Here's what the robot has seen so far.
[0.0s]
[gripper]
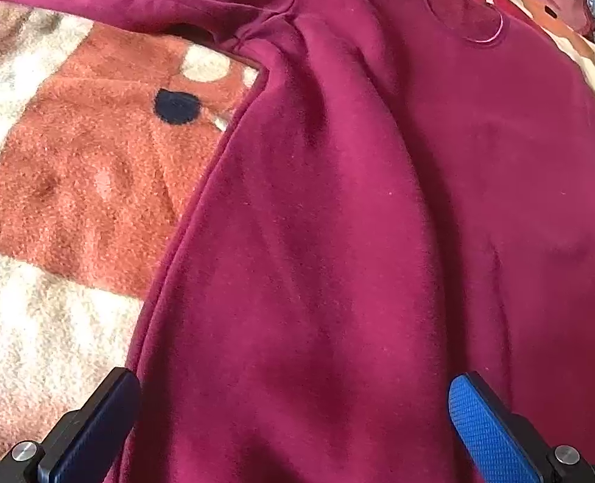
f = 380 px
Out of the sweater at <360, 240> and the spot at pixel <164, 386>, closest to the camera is the spot at pixel <164, 386>.
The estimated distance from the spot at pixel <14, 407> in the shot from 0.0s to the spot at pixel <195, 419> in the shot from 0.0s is 83 millimetres.
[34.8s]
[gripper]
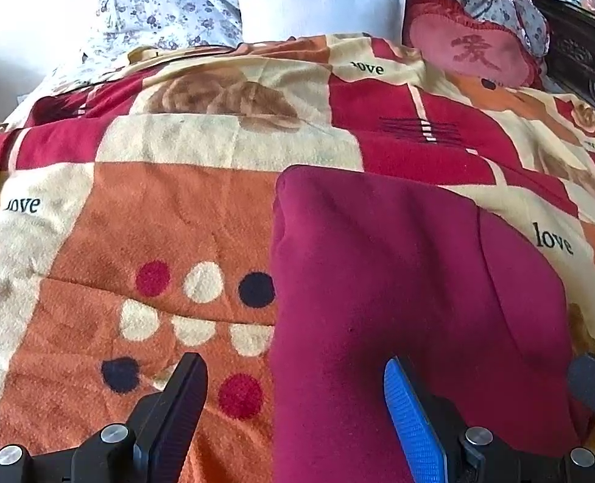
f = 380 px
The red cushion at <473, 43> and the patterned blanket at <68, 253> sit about 971 millimetres from each other.
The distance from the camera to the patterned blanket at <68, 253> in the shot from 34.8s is 269 millimetres.
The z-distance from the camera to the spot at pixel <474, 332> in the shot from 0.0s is 172 millimetres.
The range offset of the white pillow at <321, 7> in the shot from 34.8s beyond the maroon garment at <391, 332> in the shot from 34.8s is 547 millimetres.
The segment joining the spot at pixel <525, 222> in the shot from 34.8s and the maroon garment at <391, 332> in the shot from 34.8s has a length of 226 millimetres.
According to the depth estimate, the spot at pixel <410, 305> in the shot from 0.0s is 152 millimetres from the camera.
